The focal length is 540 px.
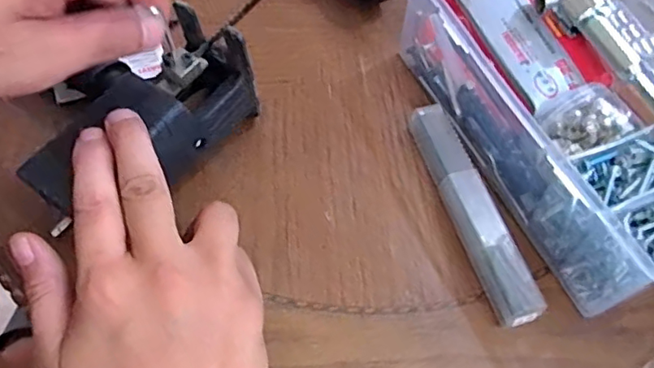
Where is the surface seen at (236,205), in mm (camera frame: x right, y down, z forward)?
(-57, 14, 337)

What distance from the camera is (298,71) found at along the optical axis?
39.1 cm

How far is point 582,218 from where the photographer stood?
0.29 metres

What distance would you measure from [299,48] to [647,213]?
25.0cm

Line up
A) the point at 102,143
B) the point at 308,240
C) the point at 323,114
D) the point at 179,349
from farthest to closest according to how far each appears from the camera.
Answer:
the point at 323,114, the point at 308,240, the point at 102,143, the point at 179,349

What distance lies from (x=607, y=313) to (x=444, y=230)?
102 millimetres

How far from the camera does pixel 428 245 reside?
1.073 feet

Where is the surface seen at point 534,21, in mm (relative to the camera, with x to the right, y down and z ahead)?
(130, -102, 345)

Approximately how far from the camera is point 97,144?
26.7cm

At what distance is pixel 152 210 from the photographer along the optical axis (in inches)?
9.85

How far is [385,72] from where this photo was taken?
1.322 ft

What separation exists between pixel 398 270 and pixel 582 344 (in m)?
0.11

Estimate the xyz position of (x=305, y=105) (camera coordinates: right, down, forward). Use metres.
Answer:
(-0.015, -0.055, 0.378)

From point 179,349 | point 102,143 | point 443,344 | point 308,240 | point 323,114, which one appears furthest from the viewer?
point 323,114

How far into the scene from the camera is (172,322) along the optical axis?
0.760 feet

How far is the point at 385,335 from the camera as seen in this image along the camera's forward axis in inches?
11.69

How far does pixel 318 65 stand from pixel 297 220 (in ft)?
0.41

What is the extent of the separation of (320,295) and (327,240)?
36 millimetres

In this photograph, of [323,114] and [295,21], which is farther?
[295,21]

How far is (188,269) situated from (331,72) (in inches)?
8.09

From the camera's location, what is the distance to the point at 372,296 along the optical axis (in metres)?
0.31

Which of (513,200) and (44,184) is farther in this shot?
(513,200)
